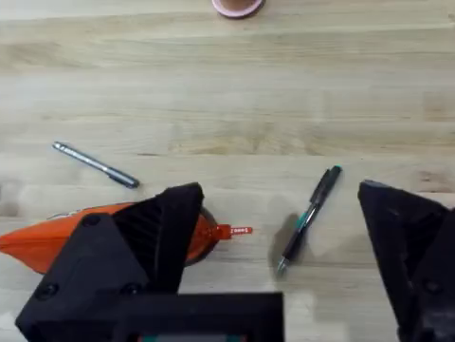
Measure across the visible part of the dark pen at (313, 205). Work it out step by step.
Actual size ≈ 14.7 cm
Edge pixels: (277, 274), (336, 165)
Apparent size = sqrt((336 - 277)^2 + (274 - 165)^2) = 124 px
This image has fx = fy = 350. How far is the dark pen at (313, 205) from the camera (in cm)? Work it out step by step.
Depth = focal length * actual size / apparent size = 350 * 14.7 / 124 = 41.5 cm
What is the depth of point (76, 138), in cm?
49.2
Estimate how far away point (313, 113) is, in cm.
45.6
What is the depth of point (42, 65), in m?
0.535
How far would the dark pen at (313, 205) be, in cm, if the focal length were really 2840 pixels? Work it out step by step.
Depth = focal length * actual size / apparent size = 2840 * 14.7 / 124 = 336.7 cm
